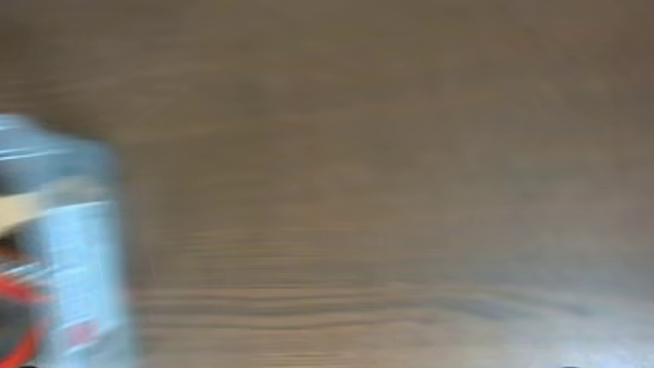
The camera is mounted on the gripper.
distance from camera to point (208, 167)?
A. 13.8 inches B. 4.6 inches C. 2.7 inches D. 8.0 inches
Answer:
A. 13.8 inches
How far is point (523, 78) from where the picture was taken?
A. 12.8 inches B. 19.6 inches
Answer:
A. 12.8 inches
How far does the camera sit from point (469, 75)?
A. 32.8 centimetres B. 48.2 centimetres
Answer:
A. 32.8 centimetres
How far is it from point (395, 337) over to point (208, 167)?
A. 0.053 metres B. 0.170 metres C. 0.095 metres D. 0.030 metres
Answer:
B. 0.170 metres
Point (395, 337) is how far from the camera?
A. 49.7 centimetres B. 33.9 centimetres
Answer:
B. 33.9 centimetres
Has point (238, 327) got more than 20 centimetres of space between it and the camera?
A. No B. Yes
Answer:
B. Yes
